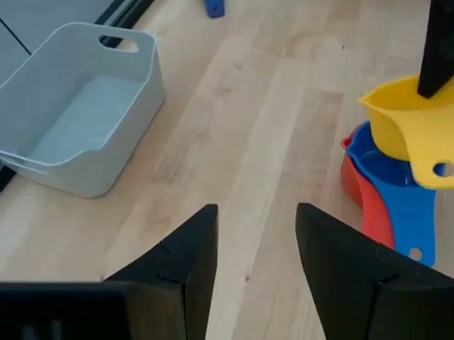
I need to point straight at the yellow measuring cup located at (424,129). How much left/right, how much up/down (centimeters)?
12 centimetres right and 1 centimetre up
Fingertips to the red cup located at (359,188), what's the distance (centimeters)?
22 centimetres
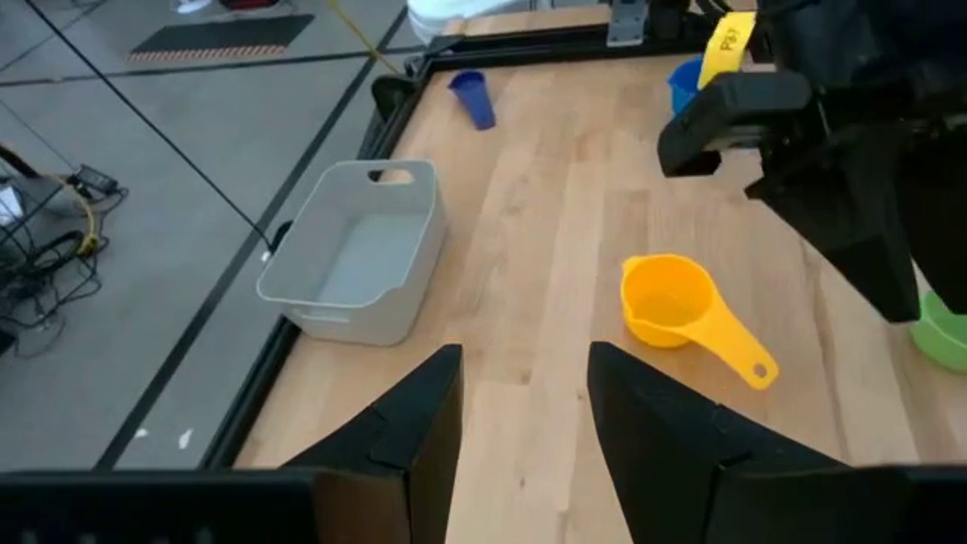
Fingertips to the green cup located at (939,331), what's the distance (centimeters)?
40 centimetres
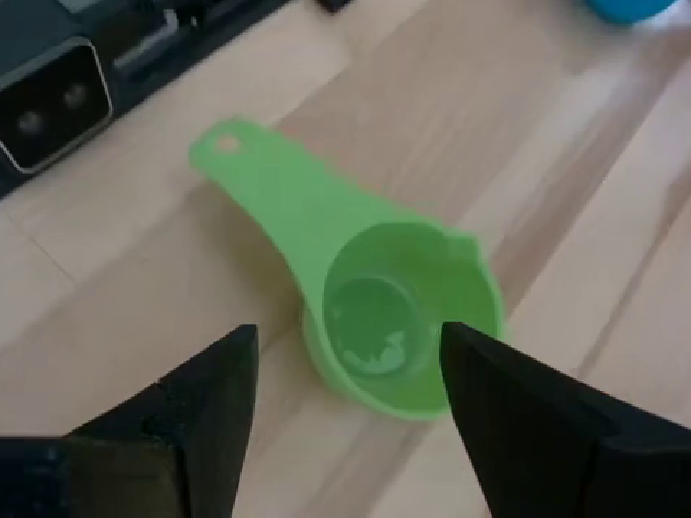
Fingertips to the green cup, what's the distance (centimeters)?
10 centimetres
